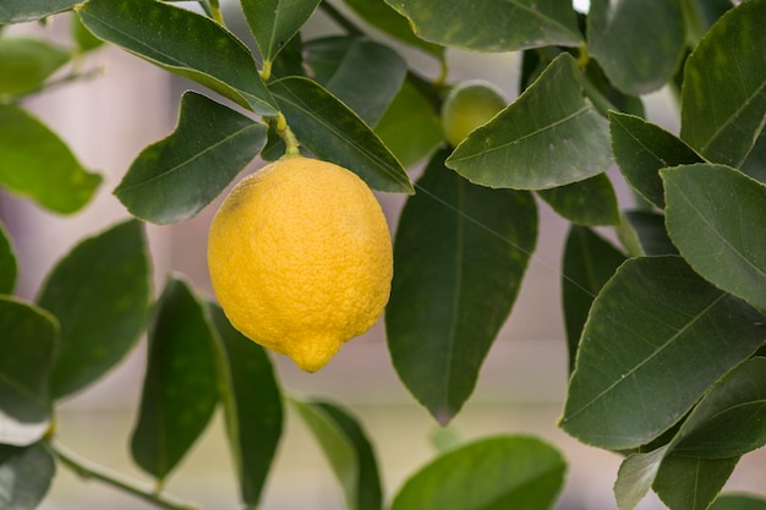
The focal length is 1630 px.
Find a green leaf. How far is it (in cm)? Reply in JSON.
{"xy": [454, 283], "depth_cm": 72.2}
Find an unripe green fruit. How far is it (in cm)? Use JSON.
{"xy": [470, 108], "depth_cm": 71.5}
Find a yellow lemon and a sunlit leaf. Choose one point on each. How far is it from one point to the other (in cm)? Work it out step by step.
Yellow lemon: pixel (301, 258), depth ≈ 57.7 cm
Sunlit leaf: pixel (539, 137), depth ≈ 59.8 cm
Difference in the image plane ≈ 9.7 cm
Depth difference = 59.8 − 57.7 = 2.1 cm
Total distance = √(difference in the image plane² + depth difference²) = √(9.7² + 2.1²) = 9.9 cm
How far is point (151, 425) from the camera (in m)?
0.843
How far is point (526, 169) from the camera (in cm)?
58.9
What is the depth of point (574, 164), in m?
0.600
